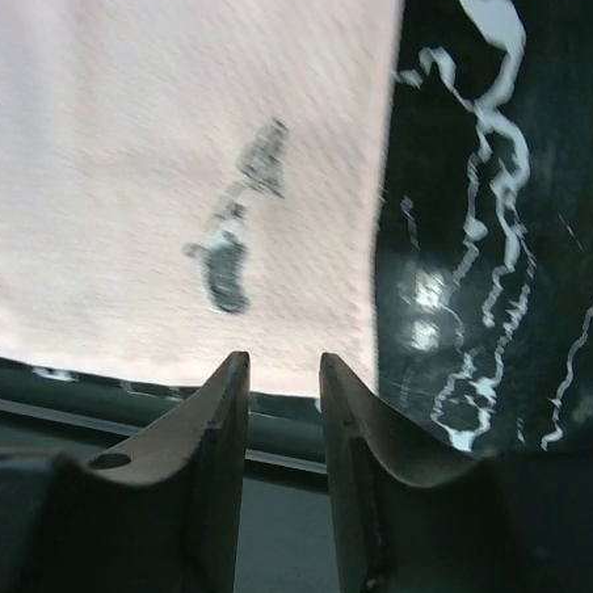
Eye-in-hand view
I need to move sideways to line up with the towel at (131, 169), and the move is 7 cm left.
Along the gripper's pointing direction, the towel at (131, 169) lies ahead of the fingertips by 10 cm.
